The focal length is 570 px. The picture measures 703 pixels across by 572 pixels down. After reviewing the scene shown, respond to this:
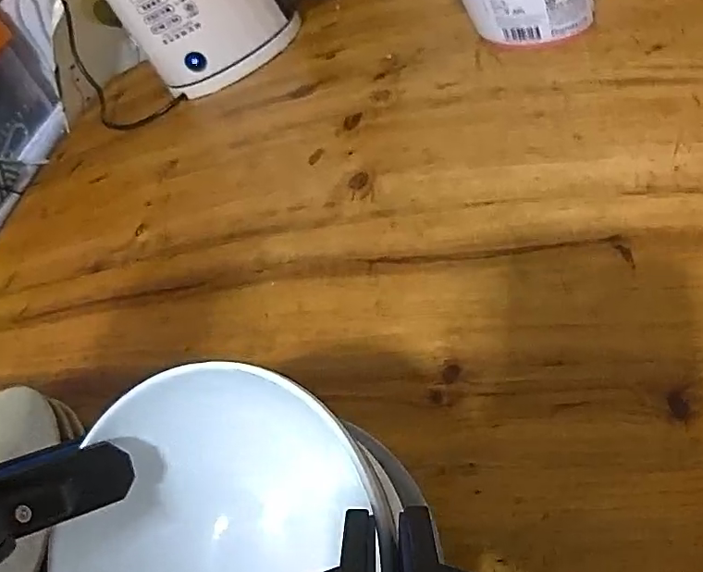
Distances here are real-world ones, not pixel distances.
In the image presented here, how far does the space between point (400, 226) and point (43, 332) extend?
0.276 metres

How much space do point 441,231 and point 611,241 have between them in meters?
0.082

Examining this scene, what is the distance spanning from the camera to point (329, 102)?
0.394m

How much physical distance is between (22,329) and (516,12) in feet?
1.381

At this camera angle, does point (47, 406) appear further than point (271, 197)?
No

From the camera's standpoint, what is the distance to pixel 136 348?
12.40 inches

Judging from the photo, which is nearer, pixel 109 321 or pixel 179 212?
pixel 109 321

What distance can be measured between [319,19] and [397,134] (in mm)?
253

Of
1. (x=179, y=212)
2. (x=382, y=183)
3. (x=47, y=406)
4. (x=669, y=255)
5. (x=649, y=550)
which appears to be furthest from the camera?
(x=179, y=212)

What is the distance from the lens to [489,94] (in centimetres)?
32.9

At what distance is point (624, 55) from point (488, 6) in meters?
0.092

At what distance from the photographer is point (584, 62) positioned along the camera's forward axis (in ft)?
1.047

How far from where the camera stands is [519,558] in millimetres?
168

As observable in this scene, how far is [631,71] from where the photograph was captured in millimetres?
298

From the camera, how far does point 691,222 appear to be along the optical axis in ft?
0.720

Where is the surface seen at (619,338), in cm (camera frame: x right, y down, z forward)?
(10.3, 1.8, 20.2)

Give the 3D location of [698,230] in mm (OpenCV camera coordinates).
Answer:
(151, -30, 216)

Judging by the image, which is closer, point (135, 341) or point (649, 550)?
point (649, 550)

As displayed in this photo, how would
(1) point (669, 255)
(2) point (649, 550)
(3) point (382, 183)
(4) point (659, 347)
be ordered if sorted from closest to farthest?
1. (2) point (649, 550)
2. (4) point (659, 347)
3. (1) point (669, 255)
4. (3) point (382, 183)

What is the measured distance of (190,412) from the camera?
0.543ft

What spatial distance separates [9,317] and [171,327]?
21.3cm

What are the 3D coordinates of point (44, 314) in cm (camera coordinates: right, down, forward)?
(-23.5, 1.4, 39.1)

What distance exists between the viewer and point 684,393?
0.582 feet
